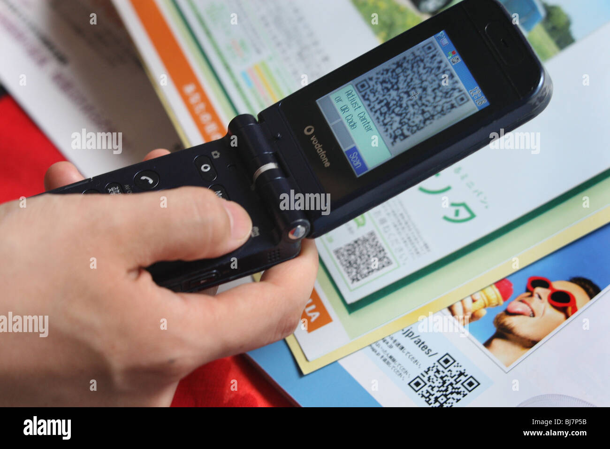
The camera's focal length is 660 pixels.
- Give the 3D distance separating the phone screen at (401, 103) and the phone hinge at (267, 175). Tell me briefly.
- 2.1 in
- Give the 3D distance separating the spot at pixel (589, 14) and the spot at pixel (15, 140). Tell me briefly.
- 9.9 in
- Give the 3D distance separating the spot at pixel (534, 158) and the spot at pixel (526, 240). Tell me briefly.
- 1.3 in
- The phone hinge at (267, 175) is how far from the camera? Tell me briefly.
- Estimated at 8.6 in.
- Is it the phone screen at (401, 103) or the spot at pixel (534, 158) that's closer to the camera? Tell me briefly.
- The phone screen at (401, 103), I think.
